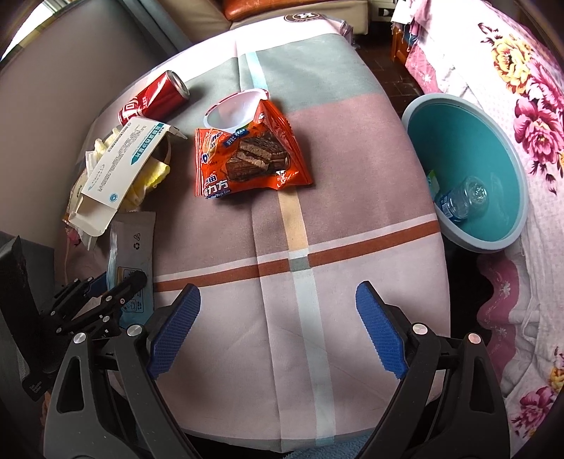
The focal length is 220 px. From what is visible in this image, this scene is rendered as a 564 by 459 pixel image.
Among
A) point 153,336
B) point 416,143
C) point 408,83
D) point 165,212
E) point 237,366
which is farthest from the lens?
point 408,83

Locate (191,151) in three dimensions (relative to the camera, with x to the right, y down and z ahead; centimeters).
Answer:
(-9.6, -8.4, 21.4)

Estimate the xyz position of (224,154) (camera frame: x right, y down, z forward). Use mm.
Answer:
(-41, -56, 155)

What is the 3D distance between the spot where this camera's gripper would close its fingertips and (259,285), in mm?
37

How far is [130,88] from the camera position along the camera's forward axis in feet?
1.074

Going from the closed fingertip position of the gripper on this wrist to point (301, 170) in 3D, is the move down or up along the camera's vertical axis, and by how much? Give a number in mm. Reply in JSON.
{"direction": "up", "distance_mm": 80}

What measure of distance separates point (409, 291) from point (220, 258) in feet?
0.497

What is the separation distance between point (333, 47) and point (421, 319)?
320 millimetres

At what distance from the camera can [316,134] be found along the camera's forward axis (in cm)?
18.1

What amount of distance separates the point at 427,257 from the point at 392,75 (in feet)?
3.385

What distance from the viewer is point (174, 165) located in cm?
21.5

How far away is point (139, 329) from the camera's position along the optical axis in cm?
6.8

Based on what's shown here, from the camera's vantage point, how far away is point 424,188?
0.148 metres

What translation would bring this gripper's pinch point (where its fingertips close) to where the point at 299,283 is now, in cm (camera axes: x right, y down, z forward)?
(1.4, 0.4, 2.6)

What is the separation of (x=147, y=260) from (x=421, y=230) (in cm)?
24.6

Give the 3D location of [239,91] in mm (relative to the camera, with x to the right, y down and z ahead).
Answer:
(-46, -162, 219)

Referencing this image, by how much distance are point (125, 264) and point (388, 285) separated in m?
0.228

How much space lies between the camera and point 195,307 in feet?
0.349

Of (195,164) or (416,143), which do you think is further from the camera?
(416,143)

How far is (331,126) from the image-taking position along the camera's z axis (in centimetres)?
18.0

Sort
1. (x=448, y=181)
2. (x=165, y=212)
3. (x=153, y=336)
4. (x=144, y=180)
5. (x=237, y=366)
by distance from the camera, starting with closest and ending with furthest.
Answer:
1. (x=153, y=336)
2. (x=237, y=366)
3. (x=144, y=180)
4. (x=165, y=212)
5. (x=448, y=181)

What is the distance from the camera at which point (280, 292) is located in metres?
0.156

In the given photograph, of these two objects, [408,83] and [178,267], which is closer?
[178,267]

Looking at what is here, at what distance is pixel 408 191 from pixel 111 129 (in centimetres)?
48.5

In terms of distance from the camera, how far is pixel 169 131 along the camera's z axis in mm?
187

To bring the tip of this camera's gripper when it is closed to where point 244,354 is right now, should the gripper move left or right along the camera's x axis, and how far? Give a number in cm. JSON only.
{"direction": "left", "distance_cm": 2.8}

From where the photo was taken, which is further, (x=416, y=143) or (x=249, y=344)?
(x=416, y=143)
